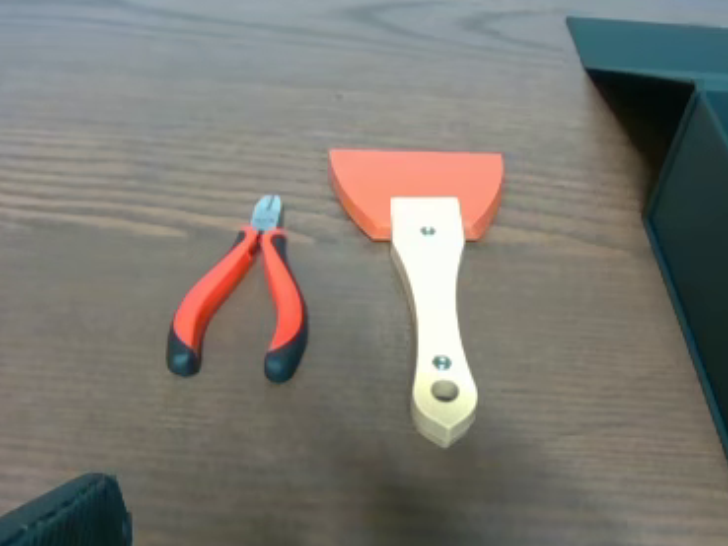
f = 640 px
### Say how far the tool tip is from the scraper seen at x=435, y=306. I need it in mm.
Close to 175 millimeters.

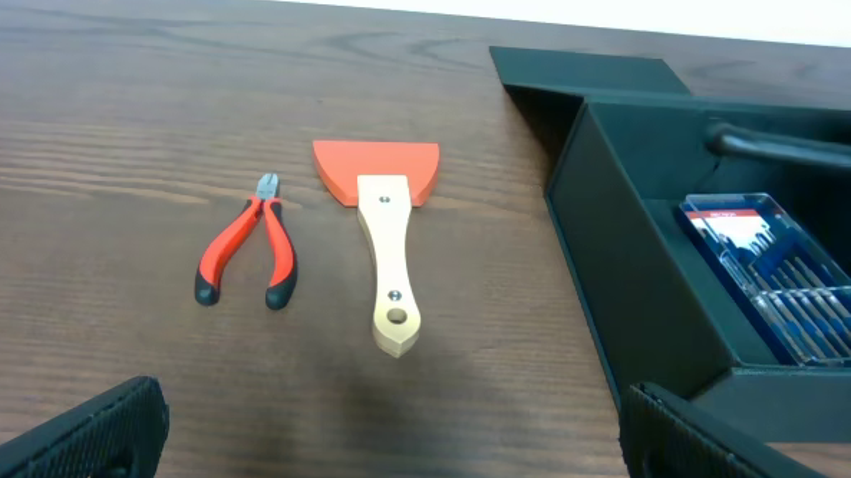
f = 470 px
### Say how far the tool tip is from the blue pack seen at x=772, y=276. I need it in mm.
Close to 307 millimeters.

